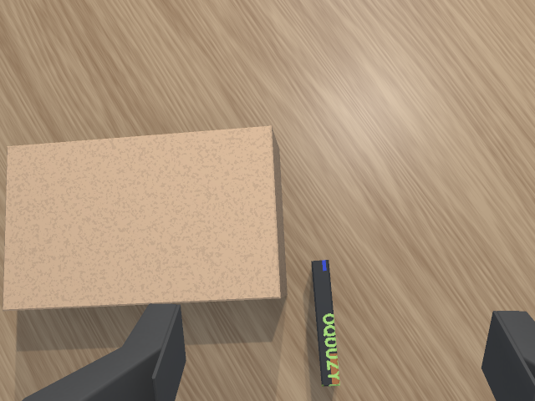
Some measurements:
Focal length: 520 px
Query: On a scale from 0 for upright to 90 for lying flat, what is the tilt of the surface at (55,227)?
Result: 90°
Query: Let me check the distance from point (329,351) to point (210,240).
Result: 7.9 centimetres
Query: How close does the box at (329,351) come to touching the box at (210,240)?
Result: 1.5 centimetres
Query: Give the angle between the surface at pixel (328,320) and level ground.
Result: 1°
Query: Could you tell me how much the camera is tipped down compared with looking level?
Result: 80°
